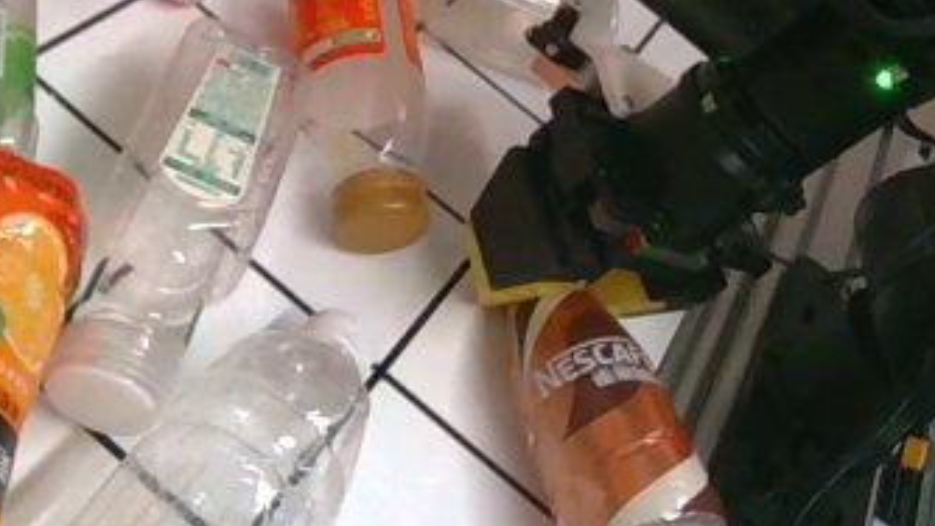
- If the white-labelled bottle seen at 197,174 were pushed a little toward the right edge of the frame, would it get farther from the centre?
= no
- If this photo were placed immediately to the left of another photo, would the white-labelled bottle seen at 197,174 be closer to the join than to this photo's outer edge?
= no
